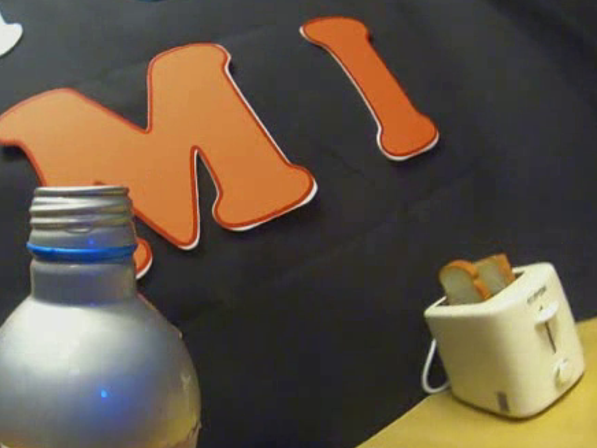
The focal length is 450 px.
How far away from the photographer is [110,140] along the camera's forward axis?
0.466 metres

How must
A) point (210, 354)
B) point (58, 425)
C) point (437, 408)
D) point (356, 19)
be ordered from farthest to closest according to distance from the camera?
1. point (356, 19)
2. point (437, 408)
3. point (210, 354)
4. point (58, 425)

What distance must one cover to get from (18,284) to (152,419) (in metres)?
0.379

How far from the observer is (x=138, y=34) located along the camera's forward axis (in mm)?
554

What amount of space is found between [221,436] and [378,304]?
276mm

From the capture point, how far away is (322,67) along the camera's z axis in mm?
648

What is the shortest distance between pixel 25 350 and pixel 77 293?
19 mm

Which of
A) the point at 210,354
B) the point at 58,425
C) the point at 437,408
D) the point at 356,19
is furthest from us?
the point at 356,19

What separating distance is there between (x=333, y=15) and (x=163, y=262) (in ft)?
1.901

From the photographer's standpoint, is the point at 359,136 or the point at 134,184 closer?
the point at 134,184

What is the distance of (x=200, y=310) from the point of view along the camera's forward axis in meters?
0.451

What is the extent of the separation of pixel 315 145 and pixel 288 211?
11.9 centimetres

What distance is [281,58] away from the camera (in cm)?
62.3

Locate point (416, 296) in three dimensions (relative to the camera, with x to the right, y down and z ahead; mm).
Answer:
(180, 106, 619)

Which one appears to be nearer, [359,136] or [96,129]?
[96,129]

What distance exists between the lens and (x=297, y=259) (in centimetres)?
52.8

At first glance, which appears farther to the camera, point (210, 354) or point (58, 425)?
point (210, 354)

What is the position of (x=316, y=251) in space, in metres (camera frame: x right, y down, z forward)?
(0.023, 0.037, 0.544)

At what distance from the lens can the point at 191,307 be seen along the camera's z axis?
0.447 meters

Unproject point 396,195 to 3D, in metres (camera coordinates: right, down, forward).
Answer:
(0.148, -0.049, 0.637)

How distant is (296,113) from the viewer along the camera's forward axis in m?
0.594

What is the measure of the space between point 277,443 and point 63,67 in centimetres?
59.5

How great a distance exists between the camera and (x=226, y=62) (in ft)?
1.910
